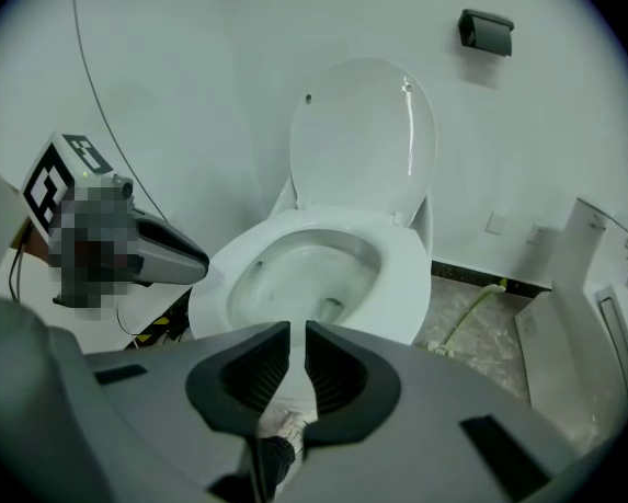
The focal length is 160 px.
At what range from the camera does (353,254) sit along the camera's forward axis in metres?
0.431

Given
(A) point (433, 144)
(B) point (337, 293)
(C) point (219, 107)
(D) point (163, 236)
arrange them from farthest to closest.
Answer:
(C) point (219, 107), (B) point (337, 293), (A) point (433, 144), (D) point (163, 236)

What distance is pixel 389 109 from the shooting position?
0.292 m

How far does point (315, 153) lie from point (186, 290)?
809 millimetres

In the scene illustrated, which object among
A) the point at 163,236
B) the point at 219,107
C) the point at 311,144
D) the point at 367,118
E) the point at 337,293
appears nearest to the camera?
the point at 163,236

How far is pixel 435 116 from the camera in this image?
252mm

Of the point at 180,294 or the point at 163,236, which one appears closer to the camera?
the point at 163,236

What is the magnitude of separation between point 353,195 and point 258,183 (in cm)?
77.3

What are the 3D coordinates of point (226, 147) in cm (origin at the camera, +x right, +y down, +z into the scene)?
(-45.4, -54.6, 70.4)

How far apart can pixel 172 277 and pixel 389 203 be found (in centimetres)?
43.1

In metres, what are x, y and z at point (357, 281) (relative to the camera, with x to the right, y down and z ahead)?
(0.121, 0.082, 0.450)

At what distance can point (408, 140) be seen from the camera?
304 millimetres

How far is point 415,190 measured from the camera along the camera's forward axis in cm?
33.6

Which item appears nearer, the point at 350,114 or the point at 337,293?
the point at 350,114

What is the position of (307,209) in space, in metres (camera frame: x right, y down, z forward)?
(-0.018, -0.116, 0.449)

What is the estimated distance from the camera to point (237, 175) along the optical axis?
82.1 centimetres

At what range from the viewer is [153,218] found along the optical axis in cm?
15.0

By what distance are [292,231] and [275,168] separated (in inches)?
25.97

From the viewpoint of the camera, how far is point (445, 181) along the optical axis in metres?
0.544

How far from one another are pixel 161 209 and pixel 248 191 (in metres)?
0.510

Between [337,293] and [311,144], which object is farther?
[337,293]

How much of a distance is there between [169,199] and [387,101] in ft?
2.728

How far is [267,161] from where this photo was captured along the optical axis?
0.856m
